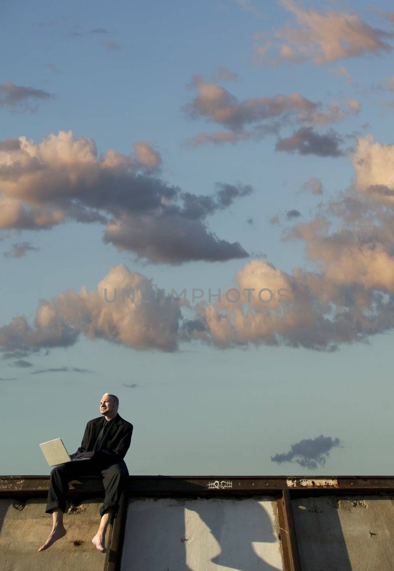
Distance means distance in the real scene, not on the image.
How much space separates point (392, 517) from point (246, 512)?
2097mm

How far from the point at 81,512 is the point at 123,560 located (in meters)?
0.86

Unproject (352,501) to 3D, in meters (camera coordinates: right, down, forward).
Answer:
(2.24, 3.13, 7.61)

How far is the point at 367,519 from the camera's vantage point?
746cm

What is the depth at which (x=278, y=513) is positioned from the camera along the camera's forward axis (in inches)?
292

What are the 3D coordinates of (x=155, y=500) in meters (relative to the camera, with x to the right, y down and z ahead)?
(-0.58, 3.03, 7.42)

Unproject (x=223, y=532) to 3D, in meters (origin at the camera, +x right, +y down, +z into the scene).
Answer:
(0.36, 3.38, 7.19)

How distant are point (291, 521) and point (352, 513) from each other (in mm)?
977

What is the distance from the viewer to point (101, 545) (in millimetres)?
6377

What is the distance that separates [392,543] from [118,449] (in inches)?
158

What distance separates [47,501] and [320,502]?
3872mm

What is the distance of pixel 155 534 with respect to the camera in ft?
23.4

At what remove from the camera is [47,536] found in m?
7.12

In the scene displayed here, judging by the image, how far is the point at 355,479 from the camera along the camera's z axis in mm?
7685

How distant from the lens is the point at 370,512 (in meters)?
7.53

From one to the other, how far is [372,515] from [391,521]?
0.28 metres

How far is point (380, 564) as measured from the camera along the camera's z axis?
7.09 metres

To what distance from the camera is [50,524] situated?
7.26 metres
